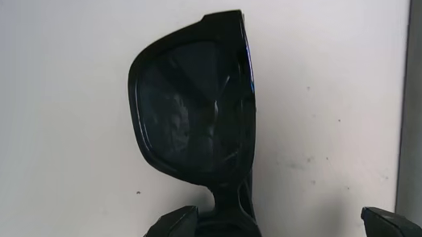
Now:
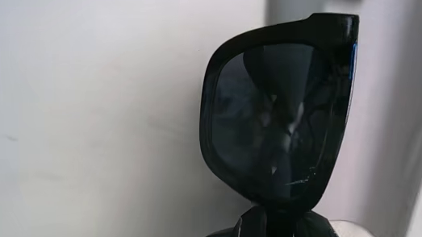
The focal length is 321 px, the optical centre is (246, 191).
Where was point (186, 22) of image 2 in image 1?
[331, 55]
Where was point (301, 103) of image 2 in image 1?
moved
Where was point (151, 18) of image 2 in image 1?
[296, 57]
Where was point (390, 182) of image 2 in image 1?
out of view
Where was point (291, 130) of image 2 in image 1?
moved
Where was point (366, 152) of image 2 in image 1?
out of view
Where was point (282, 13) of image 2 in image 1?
out of view
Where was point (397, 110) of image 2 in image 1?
out of view
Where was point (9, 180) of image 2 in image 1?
out of view
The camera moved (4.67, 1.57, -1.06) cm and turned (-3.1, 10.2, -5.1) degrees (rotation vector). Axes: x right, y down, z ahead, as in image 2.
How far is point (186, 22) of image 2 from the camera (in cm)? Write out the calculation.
Match in image 1: (331, 55)
Lens distortion: small
Without the rotation = (331, 55) rotated by (3.1, -10.2, 5.1) degrees = (286, 45)
Disparity in x = 286 - 186 = 100 px
Pixels from centre = 286 - 246 = 40 px
Depth = (focal length · move right - pixels from centre · move ahead) / disparity = (321 · 4.67 - 40 · (-1.06)) / 100 = (1499.07 - (-42.4)) / 100 = 1541.47 / 100 = 15.4 cm
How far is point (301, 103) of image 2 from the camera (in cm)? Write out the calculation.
Match in image 1: it moved, so can't triangulate
Depth ≈ 11.0 cm
